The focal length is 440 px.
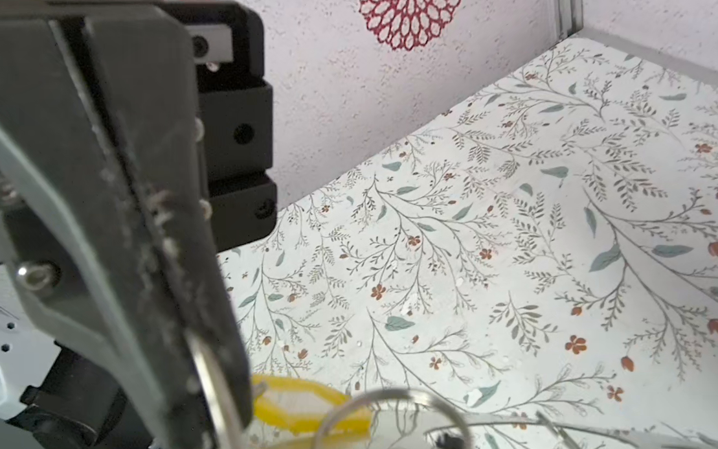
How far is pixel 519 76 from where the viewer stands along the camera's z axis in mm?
658

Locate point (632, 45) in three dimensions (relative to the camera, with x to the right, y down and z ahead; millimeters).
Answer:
(391, -239, 606)

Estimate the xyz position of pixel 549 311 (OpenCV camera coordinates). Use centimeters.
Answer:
(17.7, 7.5, 40.2)

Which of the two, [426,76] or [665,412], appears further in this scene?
[426,76]

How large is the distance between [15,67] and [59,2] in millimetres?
31

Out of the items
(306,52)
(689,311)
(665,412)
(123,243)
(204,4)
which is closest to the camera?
(123,243)

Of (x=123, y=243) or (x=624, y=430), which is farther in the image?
(x=624, y=430)

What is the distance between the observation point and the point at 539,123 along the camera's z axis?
0.573 meters

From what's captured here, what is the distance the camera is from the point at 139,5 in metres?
0.106

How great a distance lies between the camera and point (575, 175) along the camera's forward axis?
1.615 ft

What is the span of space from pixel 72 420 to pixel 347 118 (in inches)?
20.07

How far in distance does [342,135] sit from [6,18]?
64.6 centimetres

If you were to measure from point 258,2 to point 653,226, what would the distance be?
0.530 metres

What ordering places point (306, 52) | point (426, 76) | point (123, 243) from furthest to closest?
point (426, 76), point (306, 52), point (123, 243)

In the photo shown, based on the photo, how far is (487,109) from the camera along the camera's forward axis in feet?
2.090

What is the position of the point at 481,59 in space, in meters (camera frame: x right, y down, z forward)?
(0.208, -0.262, 0.724)

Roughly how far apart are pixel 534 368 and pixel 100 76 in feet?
1.255

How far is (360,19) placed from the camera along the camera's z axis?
63.0cm

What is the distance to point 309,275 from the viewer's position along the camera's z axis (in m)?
0.558

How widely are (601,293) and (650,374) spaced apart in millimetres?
76

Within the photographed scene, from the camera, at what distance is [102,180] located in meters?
0.069

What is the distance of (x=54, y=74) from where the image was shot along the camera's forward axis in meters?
0.078
